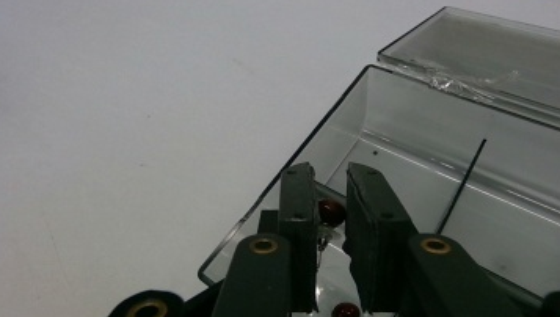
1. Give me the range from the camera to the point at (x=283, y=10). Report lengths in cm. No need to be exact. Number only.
29
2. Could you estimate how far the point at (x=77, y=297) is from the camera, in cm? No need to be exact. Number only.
17
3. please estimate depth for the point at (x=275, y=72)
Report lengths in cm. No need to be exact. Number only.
24
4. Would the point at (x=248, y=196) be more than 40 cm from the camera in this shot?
no
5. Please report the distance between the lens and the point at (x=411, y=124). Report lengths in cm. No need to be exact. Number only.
17
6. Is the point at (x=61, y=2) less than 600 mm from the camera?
yes
